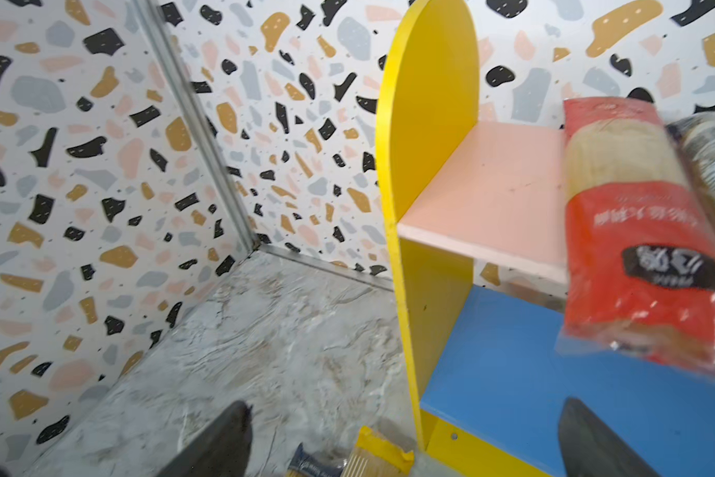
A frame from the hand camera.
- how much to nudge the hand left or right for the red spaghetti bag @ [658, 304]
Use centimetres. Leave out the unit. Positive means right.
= +11.4
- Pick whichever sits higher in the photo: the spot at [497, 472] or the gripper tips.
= the gripper tips
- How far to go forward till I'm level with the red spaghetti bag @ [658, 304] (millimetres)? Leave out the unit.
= 61
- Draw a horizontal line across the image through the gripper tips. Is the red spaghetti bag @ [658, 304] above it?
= yes
